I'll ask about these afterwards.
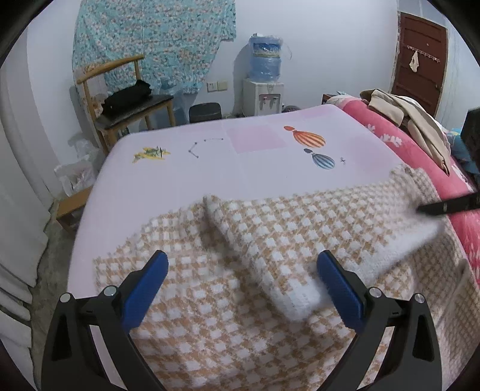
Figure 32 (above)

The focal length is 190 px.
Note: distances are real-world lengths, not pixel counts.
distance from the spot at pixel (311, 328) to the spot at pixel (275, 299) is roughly 1.4 in
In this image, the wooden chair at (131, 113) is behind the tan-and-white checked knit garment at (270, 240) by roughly 21.1 in.
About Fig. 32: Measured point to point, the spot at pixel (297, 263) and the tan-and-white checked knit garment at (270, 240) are 1.0 in apart.
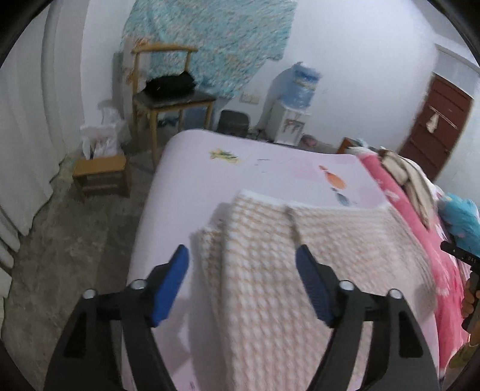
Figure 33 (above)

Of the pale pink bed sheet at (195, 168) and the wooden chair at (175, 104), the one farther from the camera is the wooden chair.
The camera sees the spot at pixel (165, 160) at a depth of 13.8 in.
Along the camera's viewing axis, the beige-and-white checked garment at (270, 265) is 7.8 in out.
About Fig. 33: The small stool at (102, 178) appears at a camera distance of 30.2 in.
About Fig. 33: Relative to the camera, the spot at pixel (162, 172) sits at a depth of 12.6 in.
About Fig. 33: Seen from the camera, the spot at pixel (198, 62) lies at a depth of 43.8 in.
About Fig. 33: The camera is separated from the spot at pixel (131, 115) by 43.2 in.
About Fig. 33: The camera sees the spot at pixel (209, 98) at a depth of 34.3 in.
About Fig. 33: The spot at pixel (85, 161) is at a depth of 26.6 in.
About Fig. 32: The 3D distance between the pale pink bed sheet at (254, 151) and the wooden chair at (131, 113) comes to 27.9 in.
